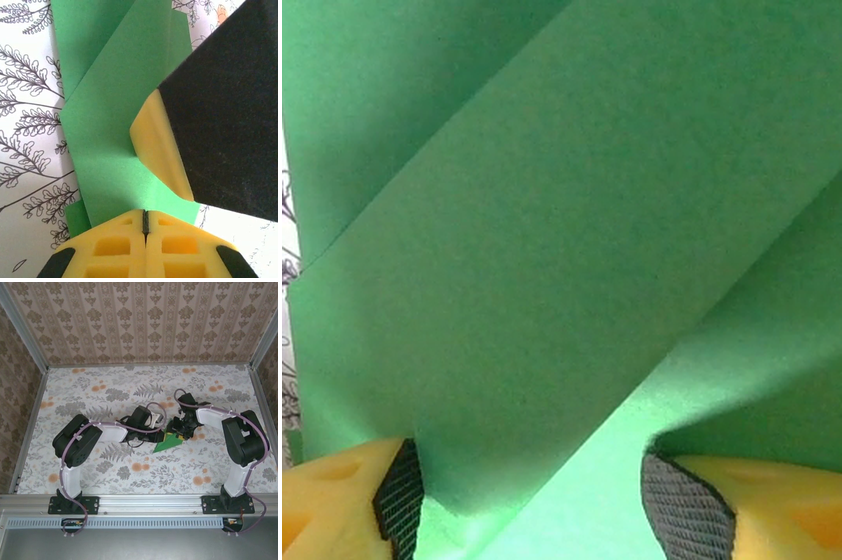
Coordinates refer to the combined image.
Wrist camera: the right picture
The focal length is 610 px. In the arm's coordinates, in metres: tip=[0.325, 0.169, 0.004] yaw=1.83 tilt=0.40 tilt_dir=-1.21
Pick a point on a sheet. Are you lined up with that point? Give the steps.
Sheet: pixel (667, 171)
Where the gripper would land: (554, 463)
Error right in the picture ≈ 0.015 m
Error up in the picture ≈ 0.051 m
Picture right, in the arm's axes = (cos(yaw), sin(yaw)) = (cos(1.83), sin(1.83)) = (-0.256, 0.967)
Picture up, in the arm's axes = (-sin(yaw), cos(yaw)) = (-0.967, -0.256)
Move = error right · picture right + error up · picture up = 0.015 · (-0.256, 0.967) + 0.051 · (-0.967, -0.256) = (-0.053, 0.001) m
Target = tip + move = (0.325, 0.169) + (-0.053, 0.001) = (0.272, 0.170) m
Length of the move = √((-0.053)² + 0.001²) = 0.053 m
Lined up (within 0.02 m)? 0.053 ≥ 0.02, so no
